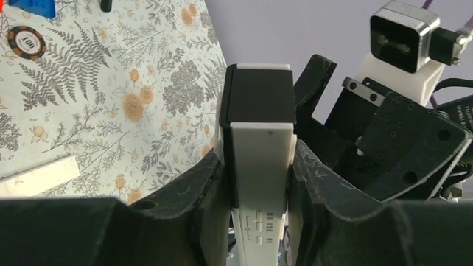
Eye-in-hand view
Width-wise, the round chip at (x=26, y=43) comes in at 3.6 cm.
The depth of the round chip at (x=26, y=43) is 36.4 cm.
